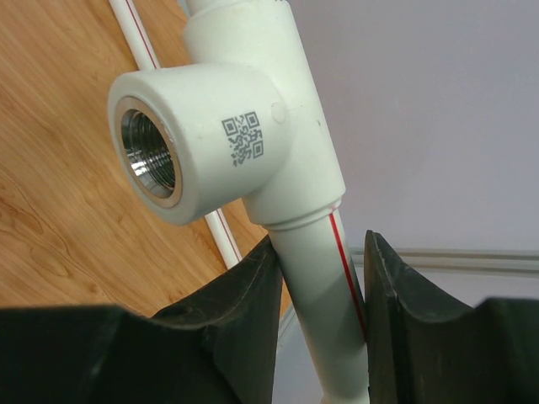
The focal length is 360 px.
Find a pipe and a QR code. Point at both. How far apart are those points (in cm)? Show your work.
Pipe: pixel (140, 55), depth ≈ 44.8 cm
QR code: pixel (242, 126), depth ≈ 9.1 cm
Difference across the image ≈ 26.3 cm
Depth difference = 44.8 − 9.1 = 35.7 cm
Distance = √(difference across the image² + depth difference²) = √(26.3² + 35.7²) = 44.3 cm
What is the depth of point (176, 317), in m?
0.069
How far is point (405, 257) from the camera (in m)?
0.666
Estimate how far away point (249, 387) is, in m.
0.082
